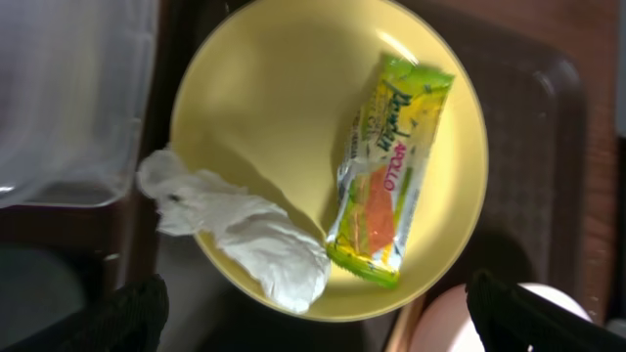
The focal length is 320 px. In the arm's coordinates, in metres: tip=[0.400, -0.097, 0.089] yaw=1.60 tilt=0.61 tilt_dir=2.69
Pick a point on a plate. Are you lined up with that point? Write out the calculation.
Plate: at (279, 76)
Where the gripper would land if lowered straight down: (276, 258)
Offset right in the image ≈ 0.005 m
Offset up in the image ≈ 0.098 m
Image right, in the arm's axes = (cos(yaw), sin(yaw)) = (cos(1.60), sin(1.60)) = (-0.029, 1.000)
Image up, in the arm's axes = (-sin(yaw), cos(yaw)) = (-1.000, -0.029)
Move = offset right × image right + offset up × image up = 0.005 × (-0.029, 1.000) + 0.098 × (-1.000, -0.029) = (-0.098, 0.002) m
Target = tip + move = (0.400, -0.097) + (-0.098, 0.002) = (0.302, -0.095) m
Length of the move = √((-0.098)² + 0.002²) = 0.098 m
Lined up (within 0.02 m)? 0.098 ≥ 0.02, so no
